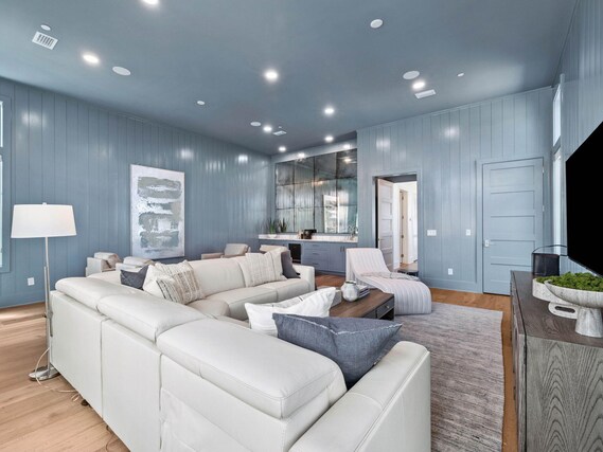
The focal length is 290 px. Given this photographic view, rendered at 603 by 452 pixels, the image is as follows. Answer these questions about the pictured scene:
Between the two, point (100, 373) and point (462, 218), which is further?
point (462, 218)

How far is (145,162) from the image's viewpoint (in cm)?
549

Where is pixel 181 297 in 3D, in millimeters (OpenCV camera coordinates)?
(-1067, 638, 2558)

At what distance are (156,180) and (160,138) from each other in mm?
882

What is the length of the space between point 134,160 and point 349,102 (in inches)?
158

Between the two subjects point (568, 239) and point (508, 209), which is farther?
point (508, 209)

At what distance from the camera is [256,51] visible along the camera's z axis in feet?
11.3

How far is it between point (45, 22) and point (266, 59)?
226 cm

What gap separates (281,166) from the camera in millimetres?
8324

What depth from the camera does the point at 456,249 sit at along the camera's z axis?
211 inches

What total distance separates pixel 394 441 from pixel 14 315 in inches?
191

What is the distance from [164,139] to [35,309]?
3.61 metres

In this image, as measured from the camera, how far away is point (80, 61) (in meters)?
3.50

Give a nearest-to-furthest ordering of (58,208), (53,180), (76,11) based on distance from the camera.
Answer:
(58,208), (76,11), (53,180)

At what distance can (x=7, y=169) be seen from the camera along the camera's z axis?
3929 millimetres

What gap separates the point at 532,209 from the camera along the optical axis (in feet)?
15.6

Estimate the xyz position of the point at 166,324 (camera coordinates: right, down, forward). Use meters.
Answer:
(-0.58, 0.43, 1.24)

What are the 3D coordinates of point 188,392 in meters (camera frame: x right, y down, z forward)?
(-0.40, 0.58, 1.01)

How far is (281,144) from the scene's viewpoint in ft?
24.2

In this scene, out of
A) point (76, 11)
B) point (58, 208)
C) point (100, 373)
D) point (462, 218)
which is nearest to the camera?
point (100, 373)

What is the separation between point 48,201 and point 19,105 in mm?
1406

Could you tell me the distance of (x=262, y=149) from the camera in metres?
7.84

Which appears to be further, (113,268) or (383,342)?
(113,268)
